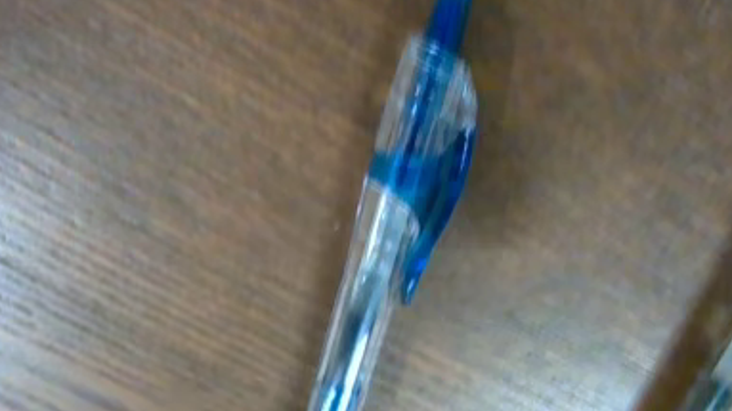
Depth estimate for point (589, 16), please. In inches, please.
Point (589, 16) sits about 3.9 inches away.

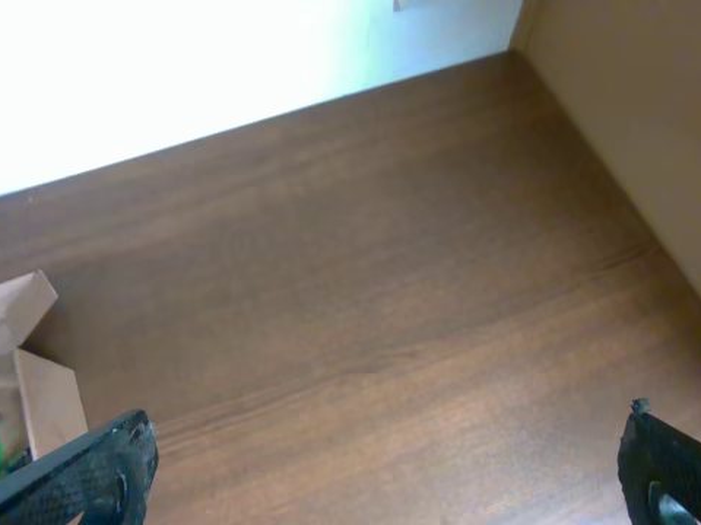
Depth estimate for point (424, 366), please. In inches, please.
Point (424, 366) sits about 22.3 inches away.

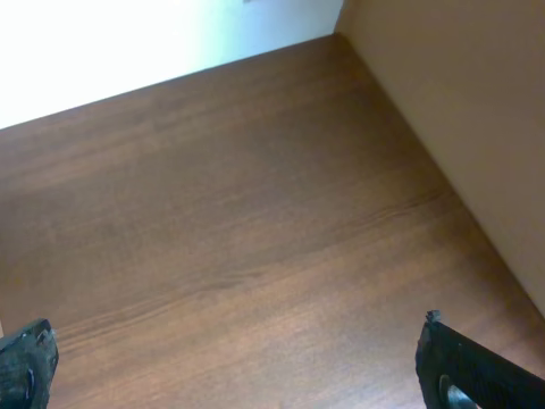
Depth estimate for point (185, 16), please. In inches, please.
Point (185, 16) sits about 24.0 inches away.

